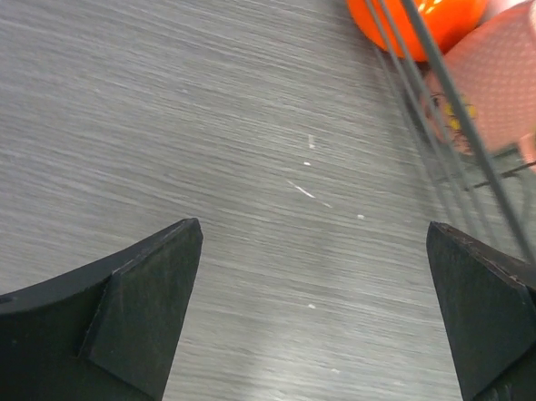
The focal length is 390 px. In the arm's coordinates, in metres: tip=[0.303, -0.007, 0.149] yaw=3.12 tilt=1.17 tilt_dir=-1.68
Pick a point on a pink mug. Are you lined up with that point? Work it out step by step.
Pink mug: pixel (527, 63)
Where the gripper would land if it went straight down: (278, 263)
Error right in the picture ≈ 0.118 m
Error up in the picture ≈ 0.097 m
Picture right, in the arm's axes = (cos(yaw), sin(yaw)) = (cos(3.12), sin(3.12)) = (-1.000, 0.022)
Picture up, in the arm's axes = (-sin(yaw), cos(yaw)) = (-0.022, -1.000)
Move = error right × picture right + error up × picture up = 0.118 × (-1.000, 0.022) + 0.097 × (-0.022, -1.000) = (-0.120, -0.094) m
Goal = tip + move = (0.303, -0.007) + (-0.120, -0.094) = (0.183, -0.101) m
Distance to move = √((-0.120)² + (-0.094)²) = 0.152 m
Lined up (within 0.02 m)? 0.152 ≥ 0.02, so no
